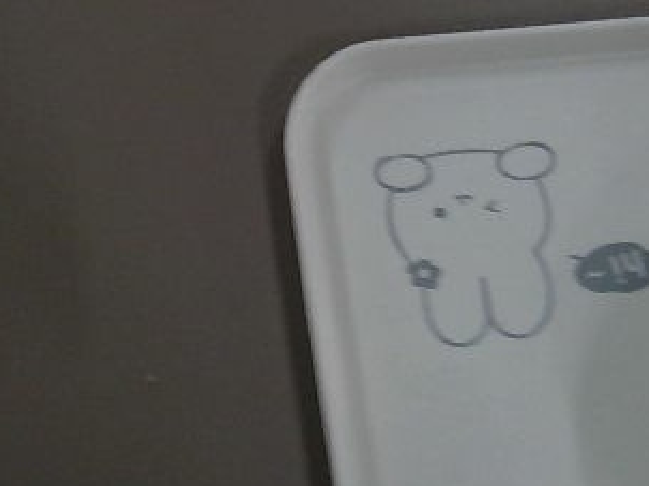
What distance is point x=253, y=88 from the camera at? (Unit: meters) 0.33 meters
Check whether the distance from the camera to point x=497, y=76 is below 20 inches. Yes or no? Yes
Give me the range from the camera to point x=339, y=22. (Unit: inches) 13 inches
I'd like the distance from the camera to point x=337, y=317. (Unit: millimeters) 322 millimeters
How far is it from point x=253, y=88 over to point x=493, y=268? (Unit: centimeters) 10 centimeters
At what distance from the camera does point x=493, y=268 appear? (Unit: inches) 13 inches
